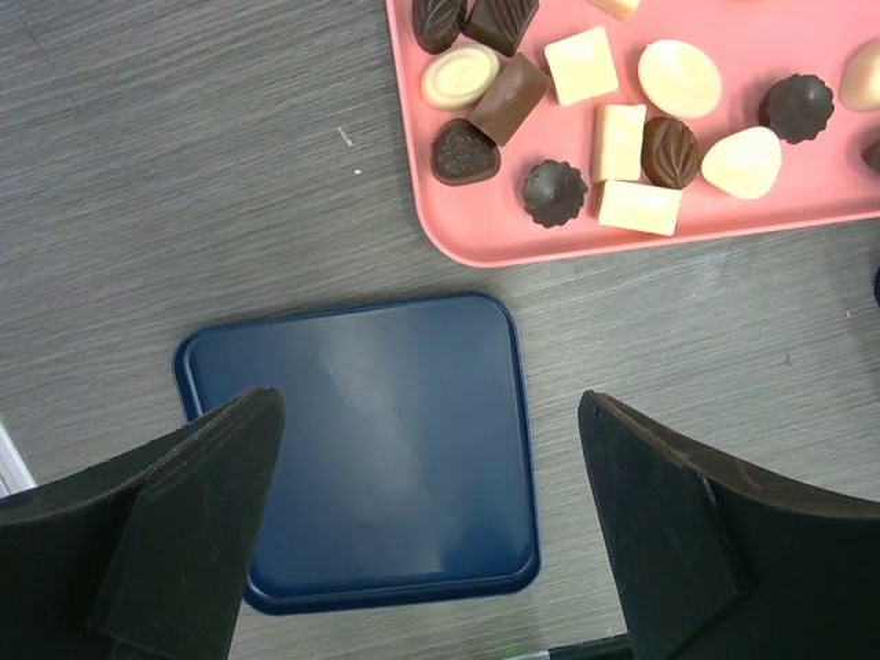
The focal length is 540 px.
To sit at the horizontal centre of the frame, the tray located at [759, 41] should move left.
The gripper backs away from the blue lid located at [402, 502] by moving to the right.
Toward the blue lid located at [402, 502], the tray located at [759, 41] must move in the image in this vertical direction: down.
